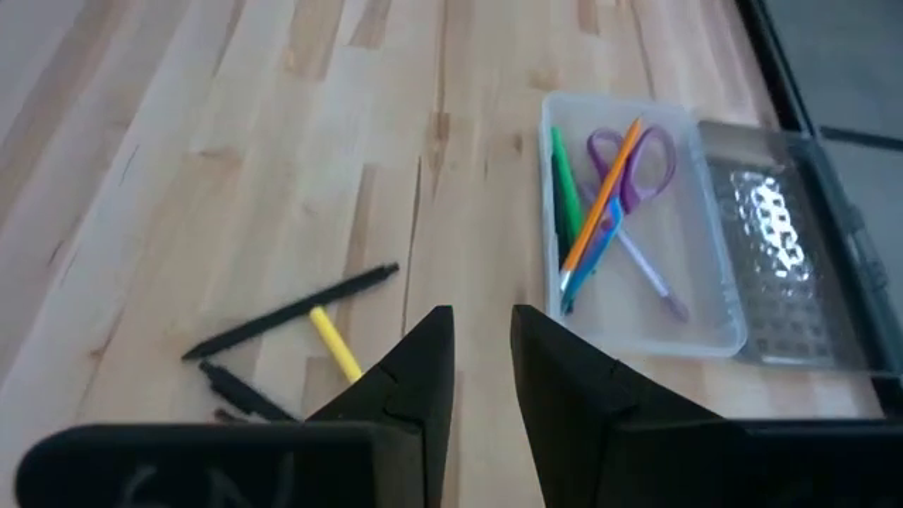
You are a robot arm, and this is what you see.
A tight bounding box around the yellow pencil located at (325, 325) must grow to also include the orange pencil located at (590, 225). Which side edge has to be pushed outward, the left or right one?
right
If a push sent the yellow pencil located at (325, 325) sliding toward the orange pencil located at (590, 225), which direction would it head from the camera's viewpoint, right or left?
right
